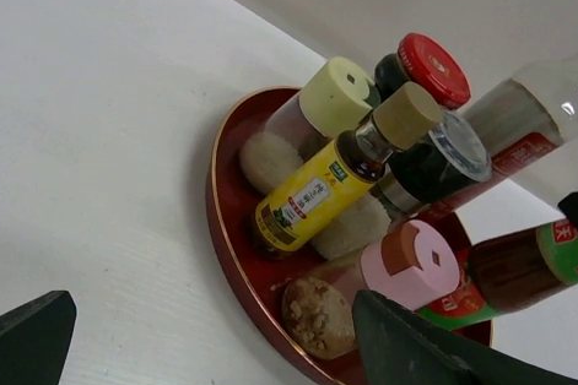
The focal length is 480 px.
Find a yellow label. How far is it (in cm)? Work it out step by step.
Location: (324, 186)
Opposite edges: (289, 176), (329, 222)
Size in the image = √((329 - 289)² + (222 - 176)²) = 61 px
True size ≈ 3.9 cm
Distance from the camera = focal length · true size / size in the image = 480 · 3.9 / 61 = 30.7 cm
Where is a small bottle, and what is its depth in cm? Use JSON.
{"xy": [346, 168], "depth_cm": 27.9}
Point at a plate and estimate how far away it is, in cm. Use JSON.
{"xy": [253, 109], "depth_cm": 41.4}
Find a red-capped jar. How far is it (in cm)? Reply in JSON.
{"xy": [422, 63], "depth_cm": 32.8}
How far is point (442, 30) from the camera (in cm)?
55.4
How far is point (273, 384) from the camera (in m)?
0.31
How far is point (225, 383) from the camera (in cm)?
29.1
